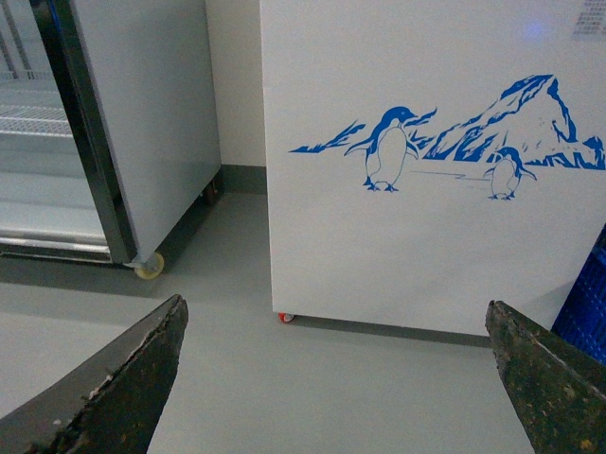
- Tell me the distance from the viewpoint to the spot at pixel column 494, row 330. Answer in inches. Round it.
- roughly 4 in
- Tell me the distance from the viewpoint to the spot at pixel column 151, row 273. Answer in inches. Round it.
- roughly 40 in
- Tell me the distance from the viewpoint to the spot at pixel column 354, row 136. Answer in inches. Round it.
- roughly 20 in
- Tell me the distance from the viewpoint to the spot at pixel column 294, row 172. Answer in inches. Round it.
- roughly 21 in
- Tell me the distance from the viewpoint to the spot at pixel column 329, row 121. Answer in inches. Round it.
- roughly 19 in
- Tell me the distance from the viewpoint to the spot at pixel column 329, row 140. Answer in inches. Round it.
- roughly 20 in
